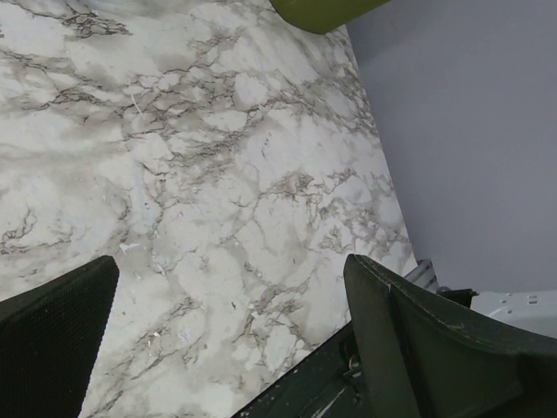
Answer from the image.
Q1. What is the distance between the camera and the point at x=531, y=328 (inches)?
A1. About 18.1 inches

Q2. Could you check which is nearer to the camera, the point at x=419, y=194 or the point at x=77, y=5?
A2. The point at x=77, y=5

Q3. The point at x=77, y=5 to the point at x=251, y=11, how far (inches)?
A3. About 11.0 inches

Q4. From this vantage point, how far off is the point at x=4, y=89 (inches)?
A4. About 10.7 inches

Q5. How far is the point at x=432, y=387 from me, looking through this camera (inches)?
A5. About 3.3 inches

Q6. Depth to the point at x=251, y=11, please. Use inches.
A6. About 22.0 inches

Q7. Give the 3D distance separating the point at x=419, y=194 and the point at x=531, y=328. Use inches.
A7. About 16.4 inches

